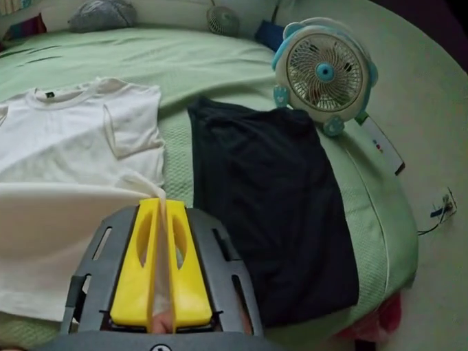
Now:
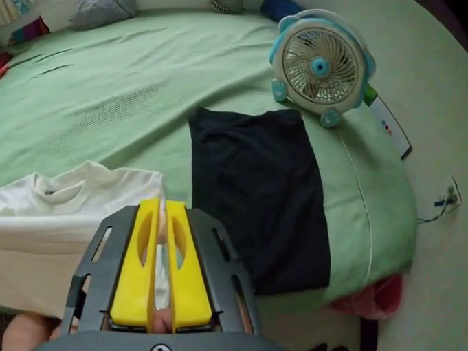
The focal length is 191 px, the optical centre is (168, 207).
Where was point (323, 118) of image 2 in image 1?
[326, 126]
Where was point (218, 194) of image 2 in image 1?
[230, 186]
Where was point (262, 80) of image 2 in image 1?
[262, 86]
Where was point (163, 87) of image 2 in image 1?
[158, 79]
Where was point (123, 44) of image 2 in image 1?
[118, 45]
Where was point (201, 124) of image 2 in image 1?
[204, 111]
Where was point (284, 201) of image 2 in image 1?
[304, 202]
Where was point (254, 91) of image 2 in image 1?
[255, 94]
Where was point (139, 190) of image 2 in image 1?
[122, 176]
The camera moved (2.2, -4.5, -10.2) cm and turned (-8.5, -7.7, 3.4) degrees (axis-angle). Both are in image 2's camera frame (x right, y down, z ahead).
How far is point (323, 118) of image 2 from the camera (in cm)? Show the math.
Match in image 1: (326, 126)
Lens distortion: too large to triangulate
Estimated depth: about 37.0 cm
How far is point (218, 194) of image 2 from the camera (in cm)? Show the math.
Match in image 1: (230, 186)
Lens distortion: small
Corrected for the turn = (230, 186) rotated by (8.5, 7.7, -3.4) degrees = (260, 150)
Parallax in y = 150 - 194 = -44 px
Pixels from centre = 150 - 207 = -57 px
Depth = (focal length * move down - pixels from centre * move ahead) / parallax = (191 * (-4.5) - (-57) * (-10.2)) / (-44) = (-859.5 - 581.4) / (-44) = -1440.9 / (-44) = 32.7 cm
